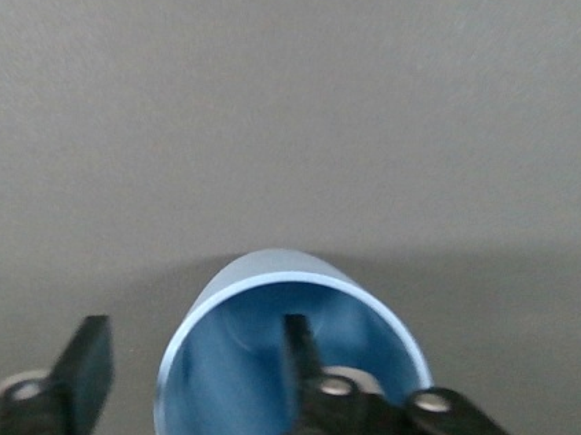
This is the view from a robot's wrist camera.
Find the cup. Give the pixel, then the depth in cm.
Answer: column 225, row 384, 20 cm
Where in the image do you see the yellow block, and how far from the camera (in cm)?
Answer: I'd need a view that shows the yellow block, and this one doesn't.
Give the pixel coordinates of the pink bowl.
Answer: I can't find the pink bowl in this picture.
